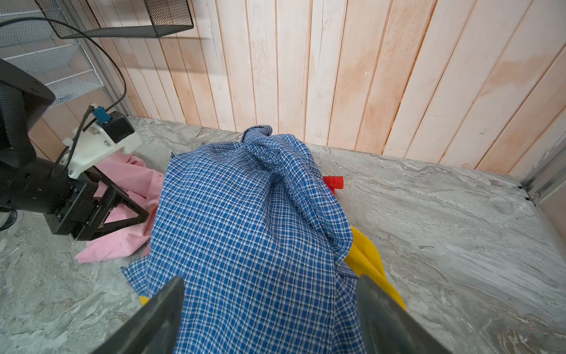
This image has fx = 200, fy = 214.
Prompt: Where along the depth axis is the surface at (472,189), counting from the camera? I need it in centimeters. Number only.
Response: 38.1

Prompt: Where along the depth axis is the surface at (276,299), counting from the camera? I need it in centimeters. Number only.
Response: 7.6

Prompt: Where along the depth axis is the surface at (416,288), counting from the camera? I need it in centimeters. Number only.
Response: 27.5

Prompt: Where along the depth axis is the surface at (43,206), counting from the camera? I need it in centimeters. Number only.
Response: 21.9

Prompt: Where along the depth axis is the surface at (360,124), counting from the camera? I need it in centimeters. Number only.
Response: 47.5

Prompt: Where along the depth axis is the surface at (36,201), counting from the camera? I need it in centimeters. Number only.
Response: 21.1

